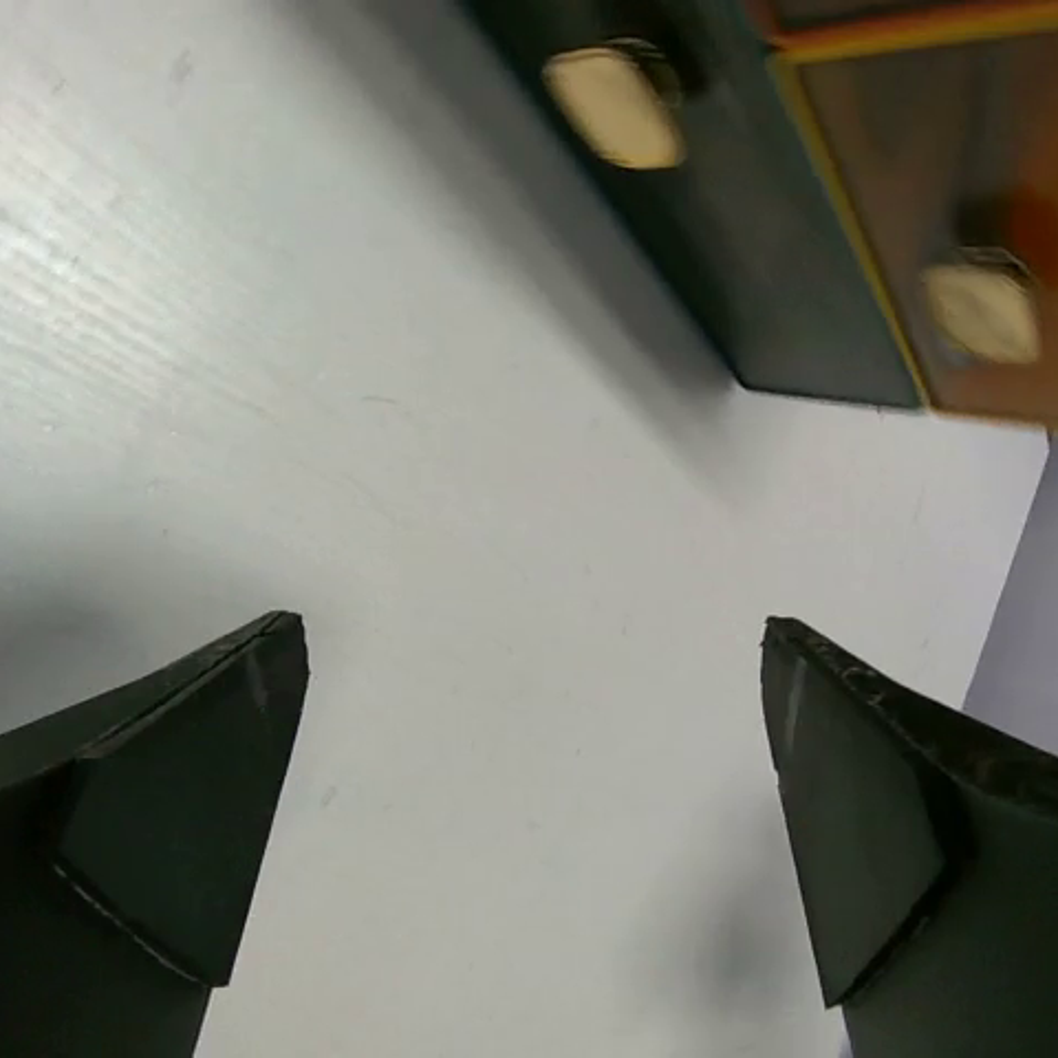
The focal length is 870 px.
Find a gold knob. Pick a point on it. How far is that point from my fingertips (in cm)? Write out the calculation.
Where the fingertips would meet: pixel (529, 634), depth ~ 14.9 cm
Gold knob: pixel (613, 89), depth ~ 21.2 cm
Forward = object depth - fingertip depth = 21.2 - 14.9 = 6.3 cm
Right of the fingertips ~ 1.8 cm
Down from the fingertips ~ -12.7 cm
Straight-line distance = sqrt(forward**2 + right**2 + down**2) = sqrt(6.3**2 + 1.8**2 + (-12.7)**2) = 14.3 cm
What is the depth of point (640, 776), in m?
0.381
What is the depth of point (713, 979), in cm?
47.9
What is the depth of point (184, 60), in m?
0.185
